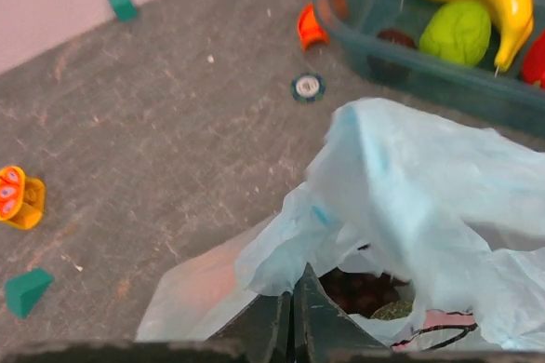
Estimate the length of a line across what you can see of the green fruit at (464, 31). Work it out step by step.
True size ≈ 5.9 cm
Opposite edges: (431, 20), (488, 40)
Apparent size = √((488 − 431)² + (40 − 20)²) = 60 px
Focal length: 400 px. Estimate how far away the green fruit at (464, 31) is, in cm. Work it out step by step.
Distance from the camera = focal length × true size ÷ apparent size = 400 × 5.9 ÷ 60 = 39.3 cm
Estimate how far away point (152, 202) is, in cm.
43.4
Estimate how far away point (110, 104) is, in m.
0.490
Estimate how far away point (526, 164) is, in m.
0.123
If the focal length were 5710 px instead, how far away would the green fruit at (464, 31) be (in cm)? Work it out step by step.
Distance from the camera = focal length × true size ÷ apparent size = 5710 × 5.9 ÷ 60 = 561.5 cm
